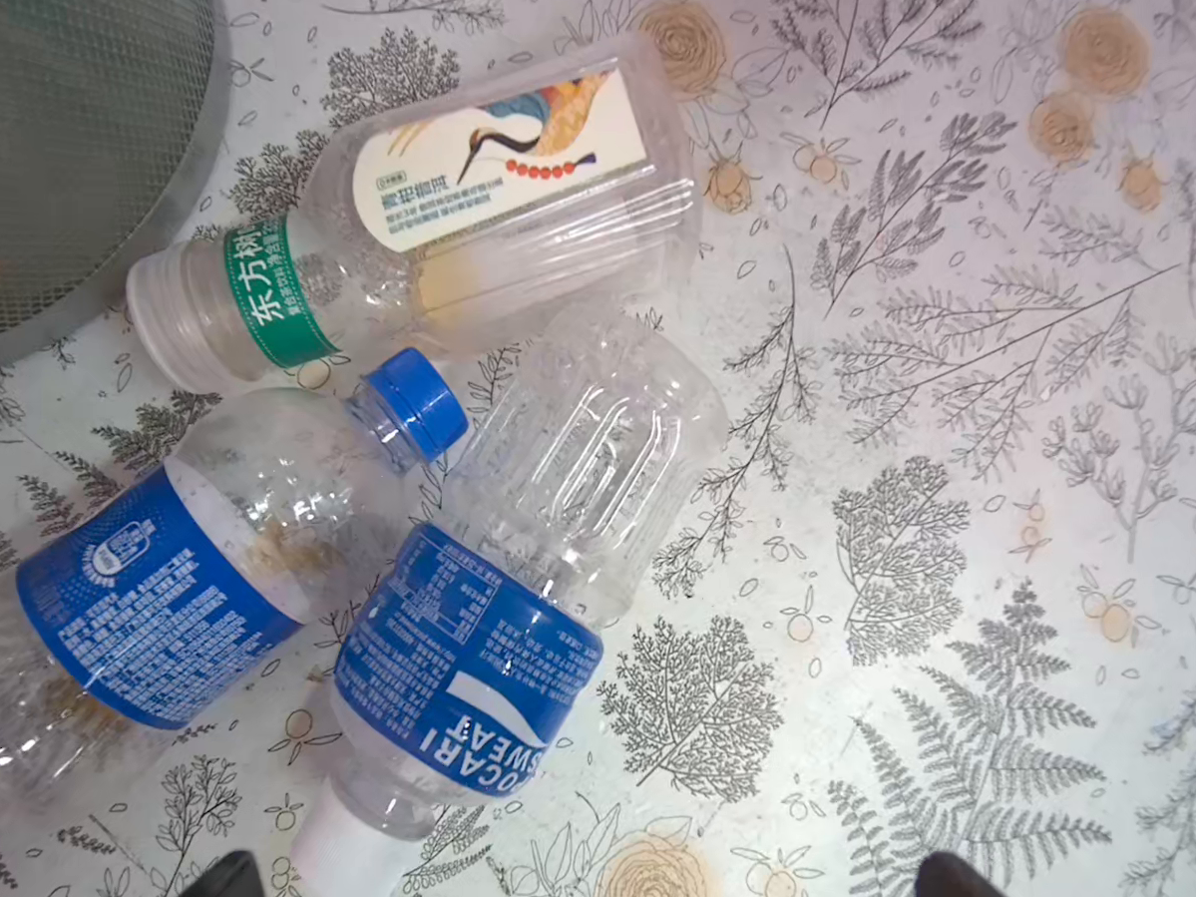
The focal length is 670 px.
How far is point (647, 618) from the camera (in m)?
0.231
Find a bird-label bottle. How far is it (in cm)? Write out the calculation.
Position in the image: (496, 199)
Endpoints: (136, 329), (688, 147)
Size in the image = √((688 - 136)² + (329 - 147)²) = 581 px
Physical size ≈ 16.2 cm
Depth = focal length × physical size / size in the image = 670 × 16.2 / 581 = 18.7 cm
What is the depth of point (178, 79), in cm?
21.1
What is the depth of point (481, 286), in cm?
18.6
